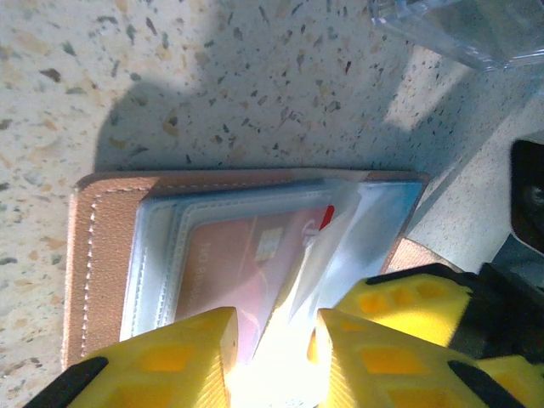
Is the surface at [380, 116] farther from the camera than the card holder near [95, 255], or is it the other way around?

The surface at [380, 116] is farther.

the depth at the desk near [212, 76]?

I'd say 0.072 metres.

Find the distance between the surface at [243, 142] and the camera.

The camera is 0.087 metres from the surface at [243, 142].

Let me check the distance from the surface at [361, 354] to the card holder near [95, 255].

Roughly 0.059 metres in a straight line.

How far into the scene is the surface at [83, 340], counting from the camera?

Its depth is about 0.080 metres.

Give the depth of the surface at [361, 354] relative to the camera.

0.066 metres or so.

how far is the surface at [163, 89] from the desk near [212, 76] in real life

Somewhere around 0.012 metres.

